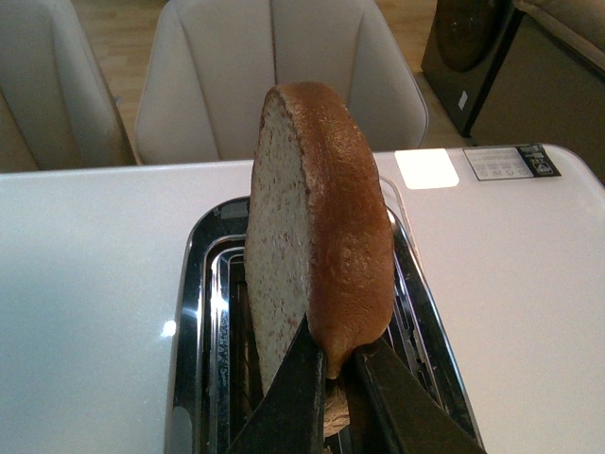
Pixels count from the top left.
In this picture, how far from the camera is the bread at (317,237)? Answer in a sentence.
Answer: The bread at (317,237) appears at a camera distance of 3.1 in.
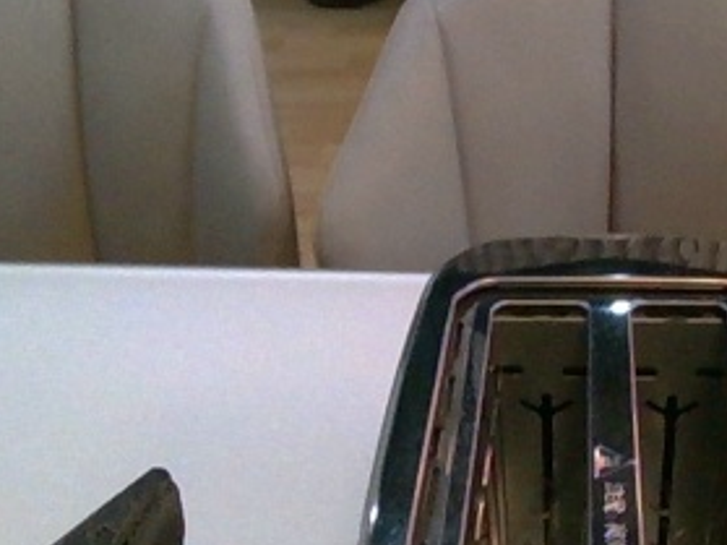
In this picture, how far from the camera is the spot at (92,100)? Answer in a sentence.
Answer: The spot at (92,100) appears at a camera distance of 39.3 in.
